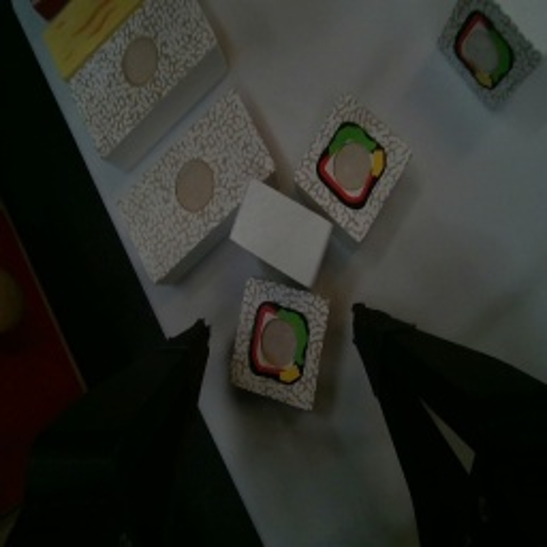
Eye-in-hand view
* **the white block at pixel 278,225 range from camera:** 5.4in
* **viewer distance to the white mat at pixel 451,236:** 6.4in
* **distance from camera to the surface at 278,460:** 6.6in
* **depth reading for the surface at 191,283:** 6.9in
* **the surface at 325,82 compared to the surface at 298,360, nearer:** the surface at 298,360
